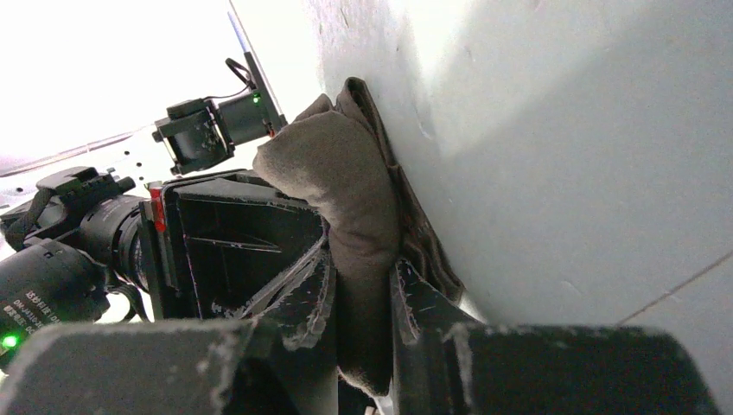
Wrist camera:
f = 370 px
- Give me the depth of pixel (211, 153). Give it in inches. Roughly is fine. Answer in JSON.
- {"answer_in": 19}
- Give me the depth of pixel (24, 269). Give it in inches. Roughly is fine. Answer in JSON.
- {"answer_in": 8}
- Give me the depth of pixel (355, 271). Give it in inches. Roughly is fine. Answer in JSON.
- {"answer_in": 4}
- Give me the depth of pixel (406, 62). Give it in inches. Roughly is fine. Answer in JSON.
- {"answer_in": 4}
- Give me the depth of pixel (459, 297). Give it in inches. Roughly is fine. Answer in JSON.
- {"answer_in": 5}
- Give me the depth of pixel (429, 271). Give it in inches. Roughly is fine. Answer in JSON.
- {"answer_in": 5}
